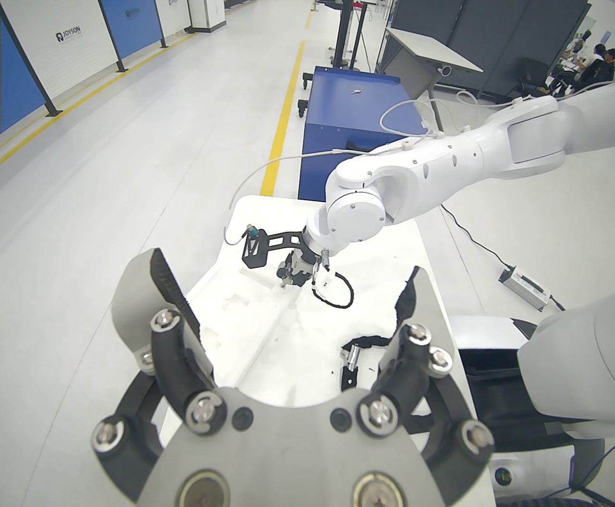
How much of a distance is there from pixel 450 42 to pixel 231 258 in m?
4.517

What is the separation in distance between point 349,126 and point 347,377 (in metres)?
0.672

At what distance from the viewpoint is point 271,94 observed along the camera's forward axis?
9.114ft

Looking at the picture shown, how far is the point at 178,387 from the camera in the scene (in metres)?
0.069

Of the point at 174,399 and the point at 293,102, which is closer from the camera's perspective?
the point at 174,399

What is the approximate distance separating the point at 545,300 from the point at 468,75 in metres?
3.788

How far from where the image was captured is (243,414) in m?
0.060

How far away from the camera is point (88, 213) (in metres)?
1.481

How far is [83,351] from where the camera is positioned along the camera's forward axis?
3.292 feet

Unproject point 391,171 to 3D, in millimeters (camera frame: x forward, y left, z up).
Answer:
(282, -121, 108)

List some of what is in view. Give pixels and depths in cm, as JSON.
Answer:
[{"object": "blue cart", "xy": [345, 111], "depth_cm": 75.6}]

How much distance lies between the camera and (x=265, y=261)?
15.46 inches

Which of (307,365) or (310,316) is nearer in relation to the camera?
(307,365)

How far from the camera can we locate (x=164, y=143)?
2.014 metres

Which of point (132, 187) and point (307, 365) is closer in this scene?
point (307, 365)

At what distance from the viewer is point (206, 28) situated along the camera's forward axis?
177.99 inches

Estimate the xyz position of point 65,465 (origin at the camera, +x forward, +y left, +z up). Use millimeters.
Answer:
(753, 875, -795)

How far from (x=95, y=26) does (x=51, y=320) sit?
3.786 m
